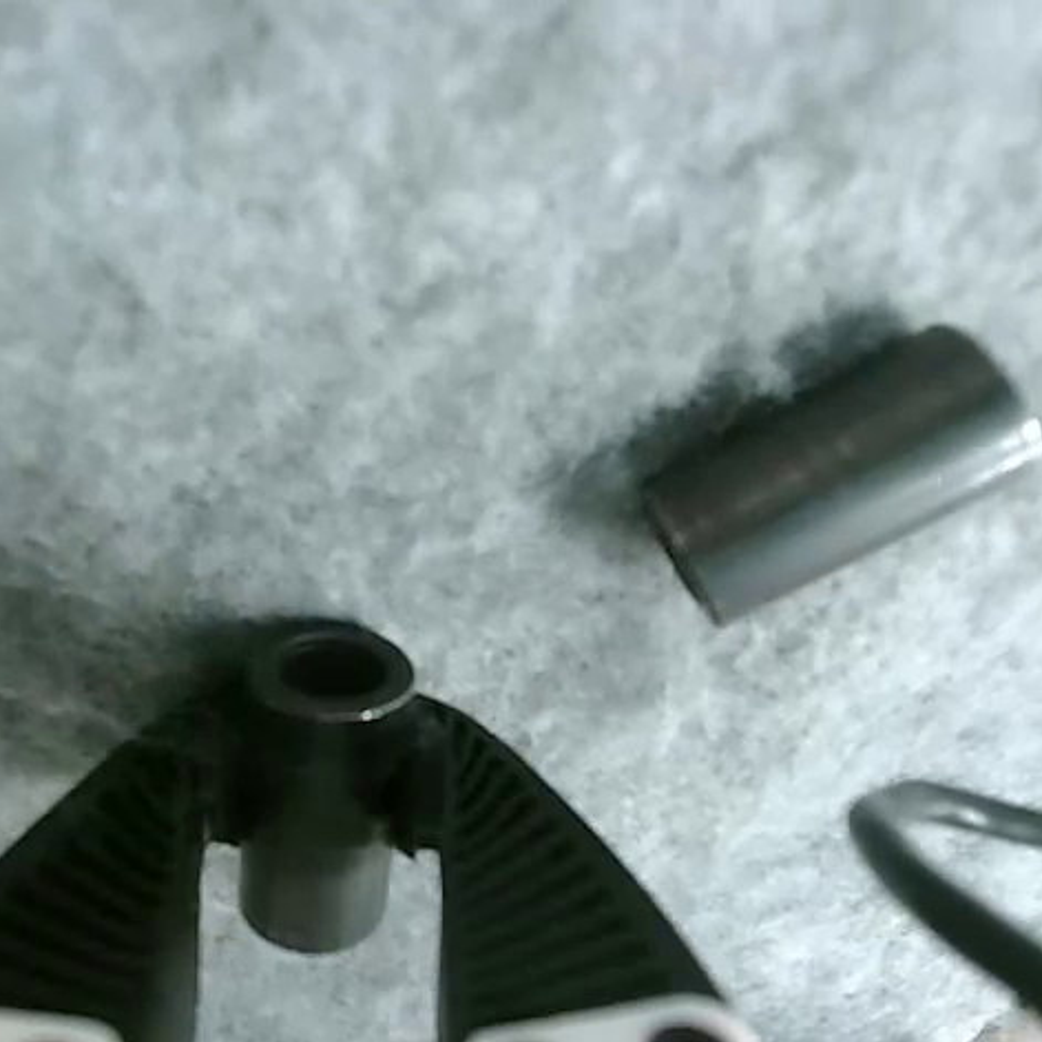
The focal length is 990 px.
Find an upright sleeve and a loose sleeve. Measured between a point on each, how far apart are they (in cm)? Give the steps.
Upright sleeve: at (313, 888), depth ≈ 10.8 cm
Loose sleeve: at (841, 470), depth ≈ 9.4 cm
Offset in the image plane ≈ 6.7 cm
Depth offset = 10.8 - 9.4 = 1.4 cm
Total distance = √(offset in the image plane² + depth offset²) = √(6.7² + 1.4²) = 6.8 cm
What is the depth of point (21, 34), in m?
0.070
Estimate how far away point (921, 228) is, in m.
0.095
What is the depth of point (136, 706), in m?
0.112
